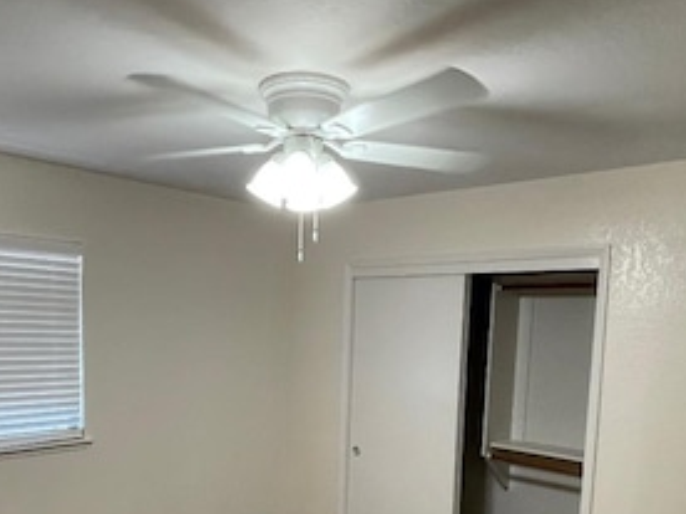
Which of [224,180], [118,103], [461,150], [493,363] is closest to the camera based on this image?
[118,103]

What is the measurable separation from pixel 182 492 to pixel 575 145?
8.76 feet

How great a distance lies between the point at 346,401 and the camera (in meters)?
3.85

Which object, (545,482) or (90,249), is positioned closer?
(90,249)

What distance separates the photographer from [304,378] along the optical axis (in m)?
4.10

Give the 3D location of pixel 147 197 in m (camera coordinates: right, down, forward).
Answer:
(-1.05, -0.28, 3.48)

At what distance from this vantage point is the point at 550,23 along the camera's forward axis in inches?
65.2

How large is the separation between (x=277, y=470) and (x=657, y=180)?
2.71m

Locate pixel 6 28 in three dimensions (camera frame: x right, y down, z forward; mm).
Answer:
(-837, -540, 1684)

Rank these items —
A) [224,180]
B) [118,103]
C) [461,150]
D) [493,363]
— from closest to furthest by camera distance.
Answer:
1. [118,103]
2. [461,150]
3. [224,180]
4. [493,363]

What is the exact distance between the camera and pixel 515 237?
331 cm

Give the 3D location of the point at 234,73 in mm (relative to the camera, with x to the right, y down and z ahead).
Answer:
(-314, -489, 1936)

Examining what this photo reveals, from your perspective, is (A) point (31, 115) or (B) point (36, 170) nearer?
(A) point (31, 115)

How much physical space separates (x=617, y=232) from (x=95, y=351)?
100 inches

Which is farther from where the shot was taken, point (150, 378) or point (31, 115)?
point (150, 378)

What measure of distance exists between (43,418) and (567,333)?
9.86 ft

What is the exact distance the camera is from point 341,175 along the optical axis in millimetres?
1995

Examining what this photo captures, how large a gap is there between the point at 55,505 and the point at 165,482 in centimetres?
64

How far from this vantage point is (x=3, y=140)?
2716 millimetres

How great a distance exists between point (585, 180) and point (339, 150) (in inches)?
52.2

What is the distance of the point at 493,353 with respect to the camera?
157 inches

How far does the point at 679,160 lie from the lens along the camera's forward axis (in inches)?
113

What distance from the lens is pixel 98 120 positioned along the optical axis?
241cm
